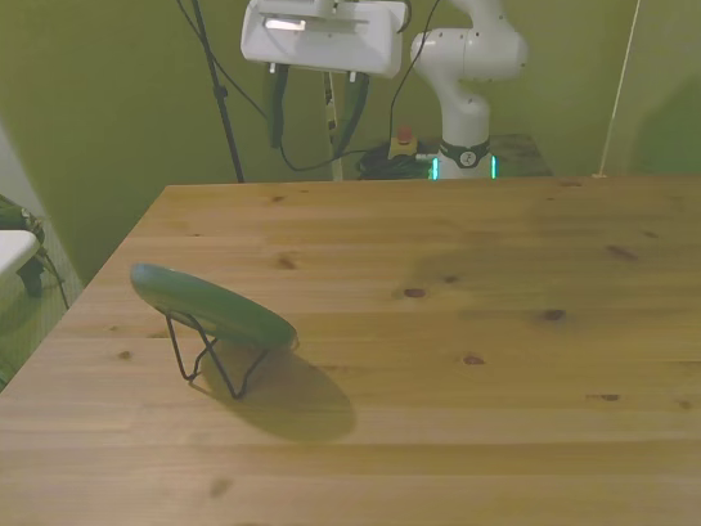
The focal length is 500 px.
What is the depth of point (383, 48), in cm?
53.6
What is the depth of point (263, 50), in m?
0.594
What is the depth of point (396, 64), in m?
0.555
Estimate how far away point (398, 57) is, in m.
0.554
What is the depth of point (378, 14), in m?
0.535
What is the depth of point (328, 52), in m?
0.561
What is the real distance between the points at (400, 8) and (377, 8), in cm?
2.6
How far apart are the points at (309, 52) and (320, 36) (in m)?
0.022
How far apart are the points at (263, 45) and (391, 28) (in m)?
0.164
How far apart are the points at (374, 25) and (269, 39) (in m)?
0.136
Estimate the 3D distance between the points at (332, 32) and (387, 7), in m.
0.070
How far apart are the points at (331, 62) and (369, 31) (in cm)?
5.6
